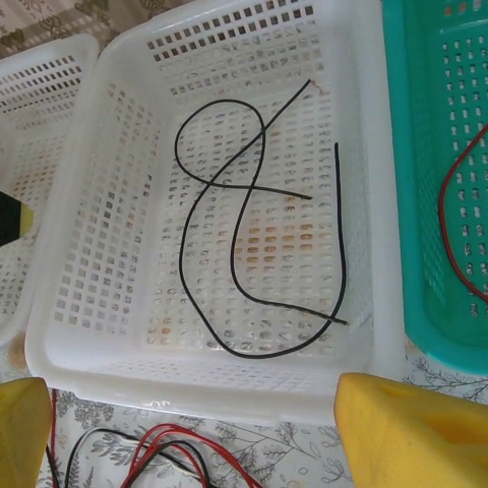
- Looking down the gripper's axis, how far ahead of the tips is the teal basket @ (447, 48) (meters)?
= 0.323
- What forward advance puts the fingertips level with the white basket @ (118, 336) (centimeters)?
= 23.0
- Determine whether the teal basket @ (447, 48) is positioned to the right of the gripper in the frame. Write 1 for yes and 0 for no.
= 1
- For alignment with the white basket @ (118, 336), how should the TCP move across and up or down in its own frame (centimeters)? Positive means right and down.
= (-6.4, 16.3)
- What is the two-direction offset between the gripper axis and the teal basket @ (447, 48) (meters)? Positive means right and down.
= (0.235, -0.082)
